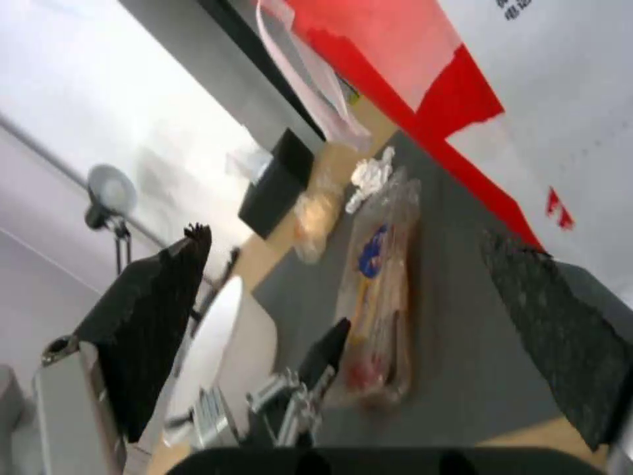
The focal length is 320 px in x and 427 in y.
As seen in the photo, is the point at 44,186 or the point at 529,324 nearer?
the point at 529,324

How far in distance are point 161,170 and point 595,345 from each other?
3.692ft

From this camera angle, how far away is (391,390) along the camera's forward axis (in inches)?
10.90

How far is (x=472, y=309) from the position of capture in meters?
0.272

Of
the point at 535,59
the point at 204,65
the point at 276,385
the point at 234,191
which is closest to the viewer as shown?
the point at 535,59

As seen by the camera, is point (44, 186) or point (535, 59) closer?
point (535, 59)

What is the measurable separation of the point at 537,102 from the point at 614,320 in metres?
0.100

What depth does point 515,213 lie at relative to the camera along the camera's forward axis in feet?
0.649

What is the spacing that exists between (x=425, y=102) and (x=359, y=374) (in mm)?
206

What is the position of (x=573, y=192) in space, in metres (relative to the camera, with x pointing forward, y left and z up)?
(0.160, -0.129, 0.015)

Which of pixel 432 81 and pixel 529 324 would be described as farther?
pixel 432 81

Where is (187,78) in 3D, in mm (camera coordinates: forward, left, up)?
(851, 346, 308)

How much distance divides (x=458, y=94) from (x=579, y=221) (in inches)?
3.27

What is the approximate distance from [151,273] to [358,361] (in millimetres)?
261

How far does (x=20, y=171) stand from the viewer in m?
1.063

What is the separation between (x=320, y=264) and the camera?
1.822 feet

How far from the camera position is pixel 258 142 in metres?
0.933

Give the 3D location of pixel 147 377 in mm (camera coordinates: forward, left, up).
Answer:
(81, 44, -28)

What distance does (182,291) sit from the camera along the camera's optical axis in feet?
0.325

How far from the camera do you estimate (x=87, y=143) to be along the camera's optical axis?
101.7cm

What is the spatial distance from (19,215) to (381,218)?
4.531 feet

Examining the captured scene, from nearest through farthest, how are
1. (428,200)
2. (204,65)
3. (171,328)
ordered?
(171,328)
(428,200)
(204,65)

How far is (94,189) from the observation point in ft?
2.858
